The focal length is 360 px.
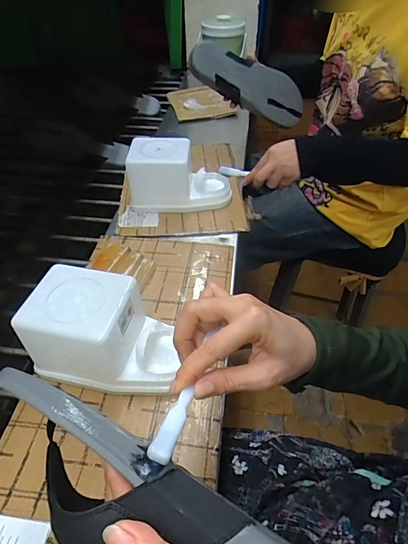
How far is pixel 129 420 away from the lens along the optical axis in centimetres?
40.7

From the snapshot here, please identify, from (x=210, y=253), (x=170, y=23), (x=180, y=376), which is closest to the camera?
(x=180, y=376)

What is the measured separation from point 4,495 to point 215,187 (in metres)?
0.56

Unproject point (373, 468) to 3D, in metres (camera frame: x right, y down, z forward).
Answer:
(0.198, 0.229, 0.425)

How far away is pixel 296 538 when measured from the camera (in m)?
0.37

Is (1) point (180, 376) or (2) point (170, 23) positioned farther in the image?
(2) point (170, 23)

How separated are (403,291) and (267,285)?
24.34 inches

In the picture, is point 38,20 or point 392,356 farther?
point 38,20

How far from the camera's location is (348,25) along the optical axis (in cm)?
71.5

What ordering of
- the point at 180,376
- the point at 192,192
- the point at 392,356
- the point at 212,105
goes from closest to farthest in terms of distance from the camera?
the point at 180,376
the point at 392,356
the point at 192,192
the point at 212,105

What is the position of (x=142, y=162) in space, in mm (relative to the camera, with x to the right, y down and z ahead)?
(-107, -191, 636)

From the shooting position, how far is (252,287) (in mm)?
1716

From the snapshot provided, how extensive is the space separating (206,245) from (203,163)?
12.06 inches

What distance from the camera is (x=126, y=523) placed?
0.19 metres

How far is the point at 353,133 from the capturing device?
0.71m

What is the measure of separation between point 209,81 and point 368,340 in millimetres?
656

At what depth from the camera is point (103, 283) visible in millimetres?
417

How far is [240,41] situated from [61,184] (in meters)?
0.78

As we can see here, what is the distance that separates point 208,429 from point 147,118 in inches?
39.22

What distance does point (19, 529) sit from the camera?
0.34 m

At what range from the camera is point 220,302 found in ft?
0.92

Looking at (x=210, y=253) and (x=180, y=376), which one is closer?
(x=180, y=376)

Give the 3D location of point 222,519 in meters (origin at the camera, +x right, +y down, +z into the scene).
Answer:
(0.010, 0.142, 0.210)
